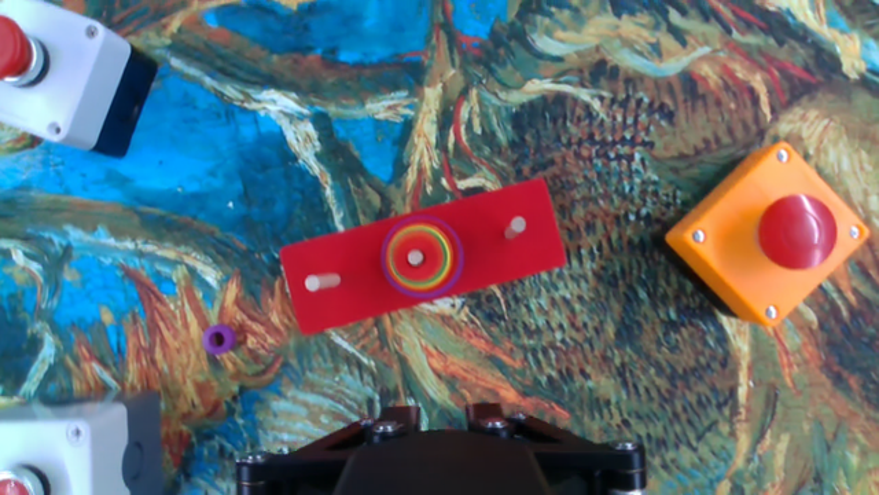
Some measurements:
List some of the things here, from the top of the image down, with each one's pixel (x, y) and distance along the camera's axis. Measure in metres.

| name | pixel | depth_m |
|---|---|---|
| red peg board | [480, 222] | 0.396 |
| orange push button box | [773, 230] | 0.319 |
| colorful stacking ring | [422, 257] | 0.341 |
| small purple ring | [219, 338] | 0.406 |

